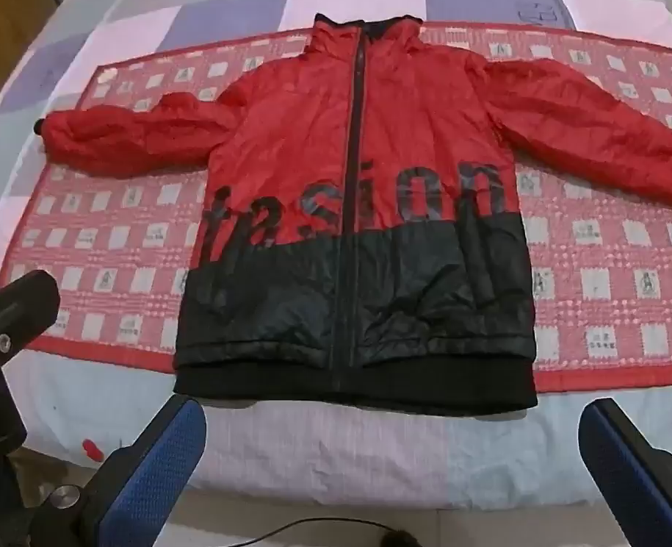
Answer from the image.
Find the difference in distance from the camera, pixel 120,98 versus pixel 291,465. Measure in meters. -> Around 0.368 meters deeper.
How much distance lies between pixel 437,125 and pixel 103,309, point to point (meters)? -> Somewhere around 0.575 meters.
Depth to pixel 103,309, please. Measure in meters. -> The camera is 0.640 meters from pixel 103,309.
what's the real distance pixel 591,185 to pixel 627,157
Measure in meters. -> The distance is about 0.074 meters.
What is the distance between the camera and pixel 627,157 (meters)? -> Depth: 0.556 meters.
Say whether pixel 167,339 is located less than 0.5 meters from the camera that shot this. Write 1 for yes and 0 for no. -> 0
